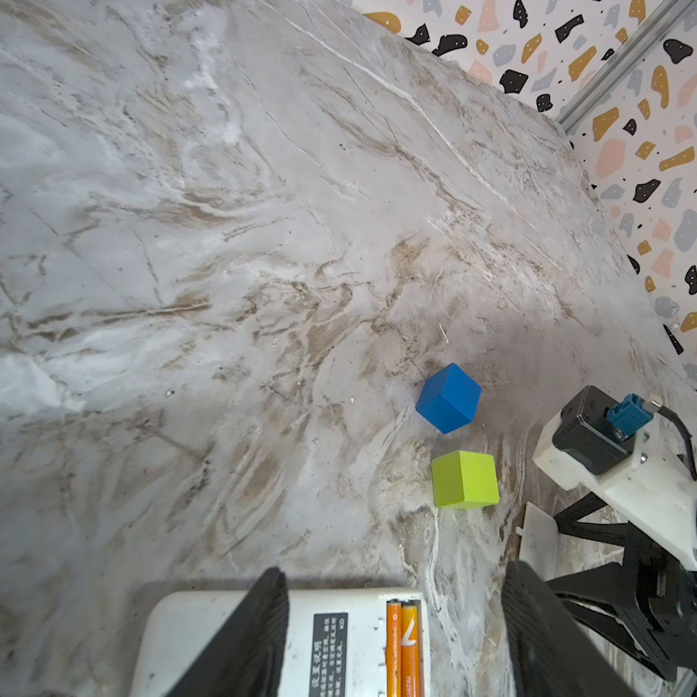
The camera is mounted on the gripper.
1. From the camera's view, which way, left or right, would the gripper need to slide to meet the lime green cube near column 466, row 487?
Right
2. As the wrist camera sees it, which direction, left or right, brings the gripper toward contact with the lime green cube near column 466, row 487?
Right
